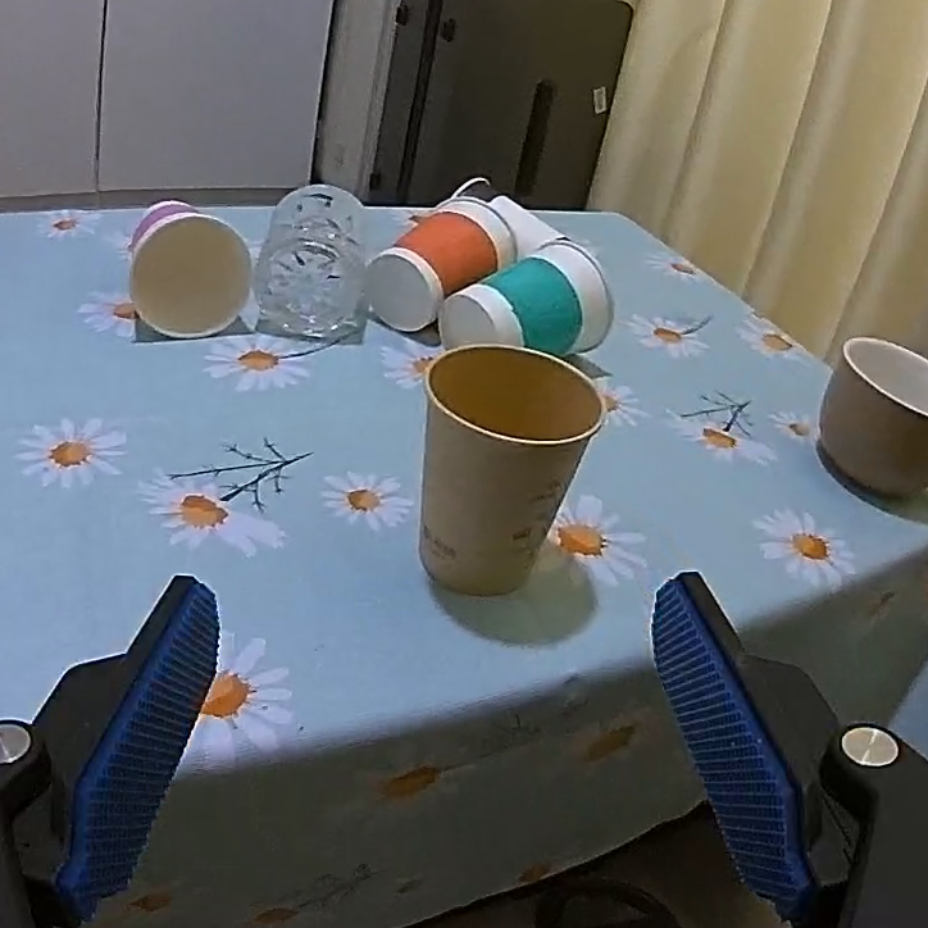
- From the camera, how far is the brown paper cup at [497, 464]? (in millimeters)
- Roughly 280 millimeters from the viewpoint.
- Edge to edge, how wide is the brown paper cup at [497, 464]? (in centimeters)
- roughly 5.7 centimeters
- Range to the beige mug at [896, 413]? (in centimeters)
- Depth: 40.3 centimeters.
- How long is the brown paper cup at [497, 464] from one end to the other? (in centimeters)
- 10.1 centimeters end to end.
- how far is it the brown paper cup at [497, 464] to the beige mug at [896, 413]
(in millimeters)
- Roughly 271 millimeters in a straight line.
